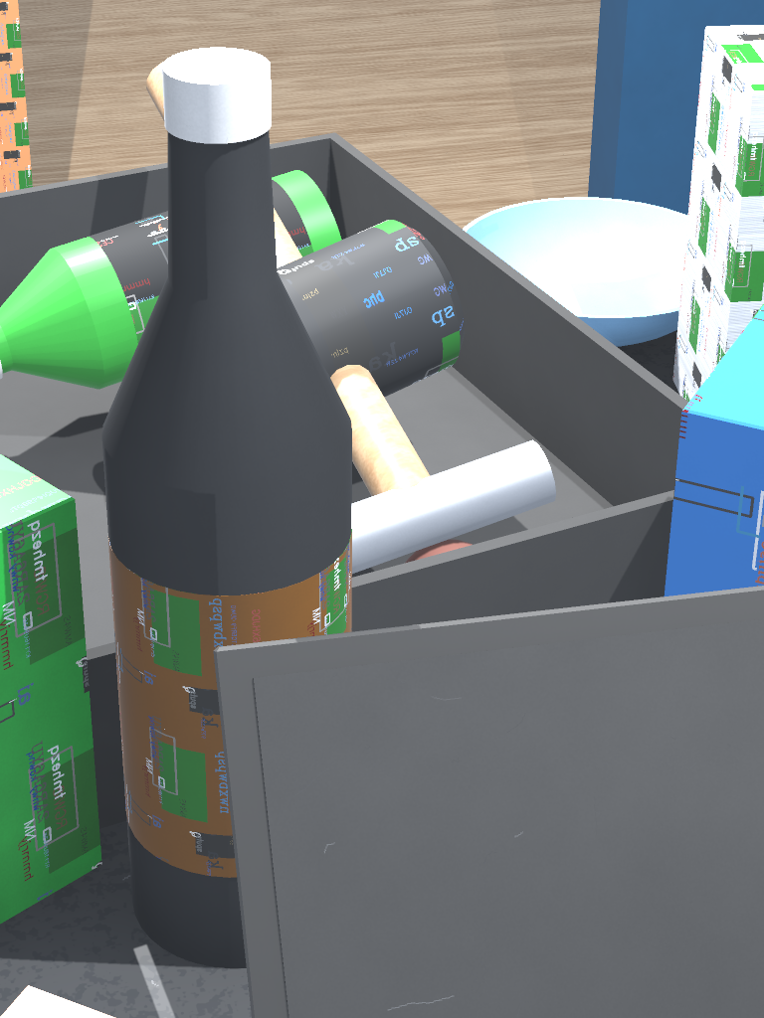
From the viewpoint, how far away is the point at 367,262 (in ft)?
2.996

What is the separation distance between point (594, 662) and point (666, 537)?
0.868ft

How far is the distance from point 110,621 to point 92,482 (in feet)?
0.373

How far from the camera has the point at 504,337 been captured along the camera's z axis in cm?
102.9

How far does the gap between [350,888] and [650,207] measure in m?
0.676

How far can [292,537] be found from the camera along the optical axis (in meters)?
0.641

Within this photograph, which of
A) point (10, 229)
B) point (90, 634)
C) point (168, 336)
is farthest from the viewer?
point (10, 229)

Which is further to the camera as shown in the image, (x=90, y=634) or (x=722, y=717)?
(x=90, y=634)

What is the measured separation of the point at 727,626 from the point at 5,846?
0.269 m

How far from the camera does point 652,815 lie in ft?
1.940

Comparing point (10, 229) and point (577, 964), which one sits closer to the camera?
point (577, 964)

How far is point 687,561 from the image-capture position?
28.70 inches

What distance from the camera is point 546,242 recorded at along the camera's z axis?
3.873ft

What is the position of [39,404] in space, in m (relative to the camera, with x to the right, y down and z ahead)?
(-0.166, -0.051, 1.049)

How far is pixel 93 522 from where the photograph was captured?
0.957 m

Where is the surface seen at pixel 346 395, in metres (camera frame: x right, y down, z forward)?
(-0.015, -0.047, 0.894)

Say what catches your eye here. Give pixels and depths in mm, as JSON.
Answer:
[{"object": "bottle", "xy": [215, 497], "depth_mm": 626}]

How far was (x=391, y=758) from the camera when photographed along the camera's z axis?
22.79 inches
